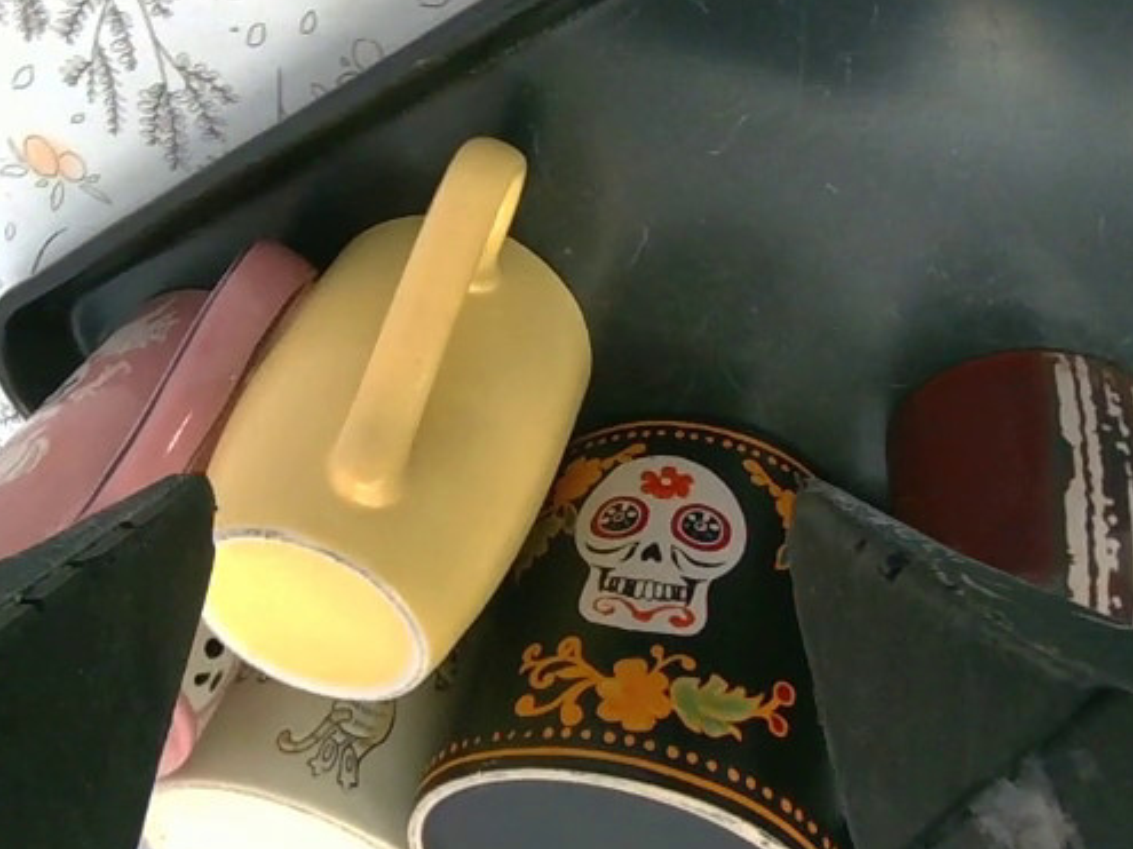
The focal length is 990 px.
If the pink cup seen at x=122, y=429 is nudged a bit to the left in the camera view, does the horizontal gap between it and the pale yellow cup seen at x=399, y=422 shrink?
A: no
B: yes
A
In the camera's image, would moving the pink cup seen at x=122, y=429 straight to the right head it toward the pale yellow cup seen at x=399, y=422?
A: yes
B: no
A
After a vertical flip of this frame, where would the black tray seen at x=912, y=90 appear: right or left?
A: right
B: left
A
